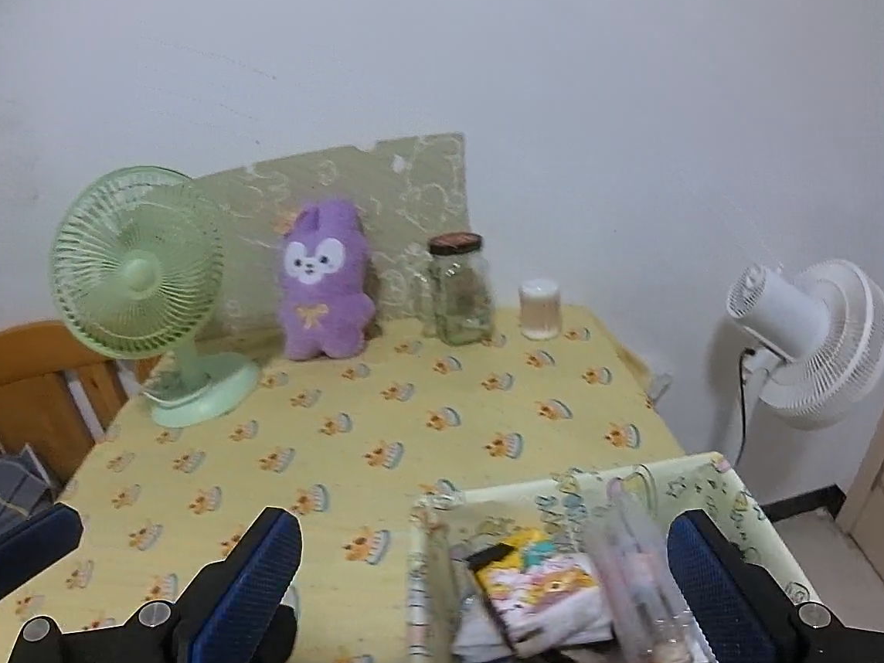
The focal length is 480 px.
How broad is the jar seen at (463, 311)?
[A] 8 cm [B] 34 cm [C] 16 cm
A
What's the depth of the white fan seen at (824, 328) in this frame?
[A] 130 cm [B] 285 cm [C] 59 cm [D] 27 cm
C
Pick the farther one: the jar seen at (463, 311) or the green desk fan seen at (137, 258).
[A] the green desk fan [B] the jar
B
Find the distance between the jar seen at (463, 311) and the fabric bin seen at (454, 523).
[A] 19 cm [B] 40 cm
B
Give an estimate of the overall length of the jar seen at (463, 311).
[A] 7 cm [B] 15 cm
B
